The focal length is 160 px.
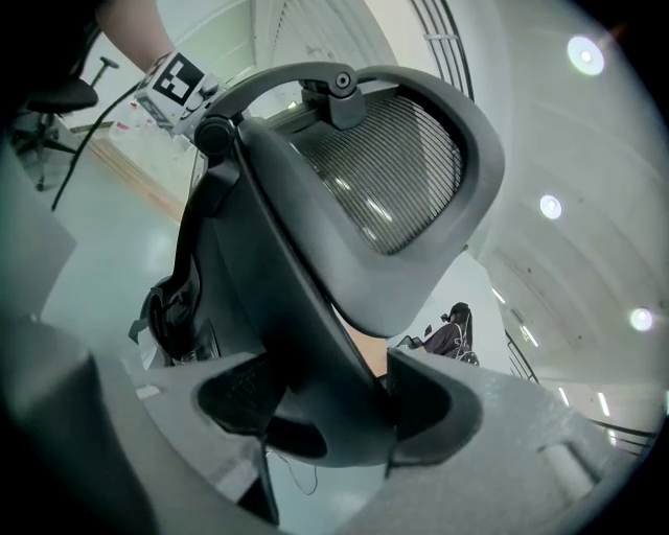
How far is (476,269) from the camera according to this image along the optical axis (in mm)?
3286

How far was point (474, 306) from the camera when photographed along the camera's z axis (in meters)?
2.912

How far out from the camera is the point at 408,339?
8.122ft
